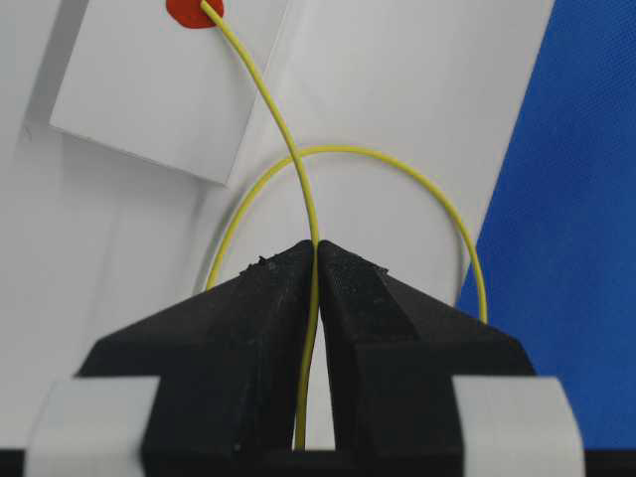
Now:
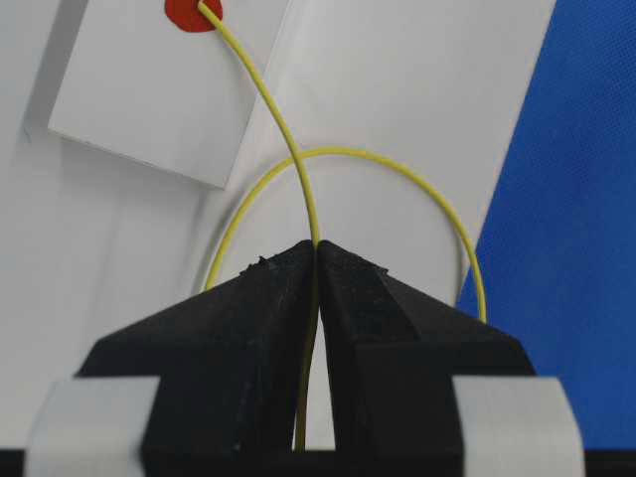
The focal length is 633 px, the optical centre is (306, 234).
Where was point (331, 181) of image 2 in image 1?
[331, 179]
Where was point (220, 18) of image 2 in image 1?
[220, 15]
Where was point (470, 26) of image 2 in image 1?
[470, 24]
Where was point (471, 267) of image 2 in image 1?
[472, 266]
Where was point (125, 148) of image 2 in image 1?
[125, 146]
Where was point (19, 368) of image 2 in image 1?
[18, 367]
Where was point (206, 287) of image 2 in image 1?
[206, 287]
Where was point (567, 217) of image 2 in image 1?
[568, 215]
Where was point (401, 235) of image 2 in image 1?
[402, 233]
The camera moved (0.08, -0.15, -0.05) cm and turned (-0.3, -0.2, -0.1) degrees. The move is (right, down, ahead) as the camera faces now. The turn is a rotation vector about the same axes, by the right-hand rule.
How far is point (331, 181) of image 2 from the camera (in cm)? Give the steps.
Same point in image 1: (331, 179)
Lens distortion: small
Without the rotation = (331, 179) rotated by (0.3, 0.2, 0.1) degrees = (333, 176)
Disparity in y = 176 − 181 = -5 px, too small to triangulate
Estimated depth ≈ 21.2 cm
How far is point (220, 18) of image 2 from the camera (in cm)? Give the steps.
Same point in image 1: (220, 15)
Lens distortion: small
Without the rotation = (220, 15) rotated by (0.3, 0.2, 0.1) degrees = (222, 11)
Disparity in y = 11 − 18 = -7 px, too small to triangulate
Estimated depth ≈ 18.3 cm
